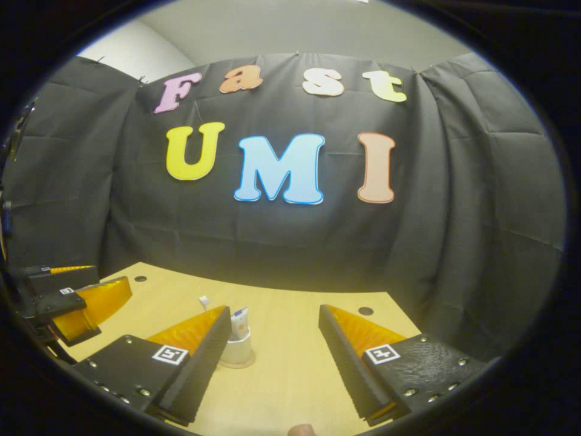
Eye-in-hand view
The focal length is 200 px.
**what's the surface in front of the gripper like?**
it's a light wood-coloured tabletop.

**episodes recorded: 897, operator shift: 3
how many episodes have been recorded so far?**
897 episodes have been recorded so far.

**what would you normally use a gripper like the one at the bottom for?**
grabbing and holding things

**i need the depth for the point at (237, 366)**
11.2 in

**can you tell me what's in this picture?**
a fisheye view of black and orange gripper fingers over a light wooden table, with a white container on it and colourful letters spelling "fast umi" on a black curtain behind.

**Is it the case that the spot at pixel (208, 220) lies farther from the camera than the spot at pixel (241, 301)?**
yes

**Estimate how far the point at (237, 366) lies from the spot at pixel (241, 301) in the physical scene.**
12.0 in

